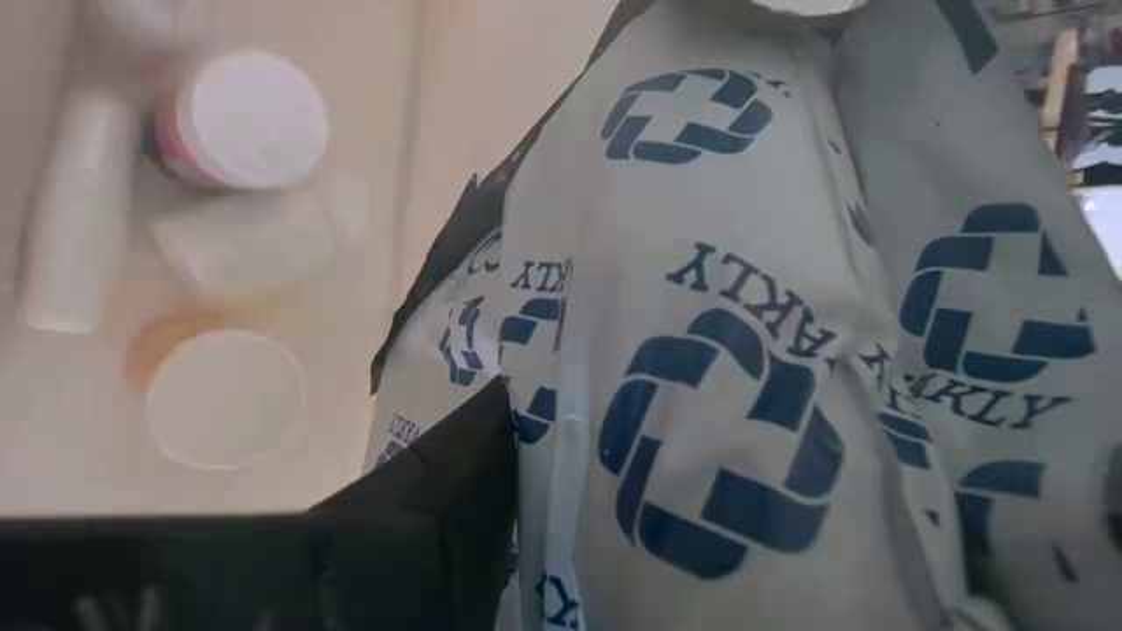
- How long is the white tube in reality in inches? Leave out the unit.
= 3.4
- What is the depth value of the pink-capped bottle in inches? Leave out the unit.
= 6.6
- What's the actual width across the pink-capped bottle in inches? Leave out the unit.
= 1.6
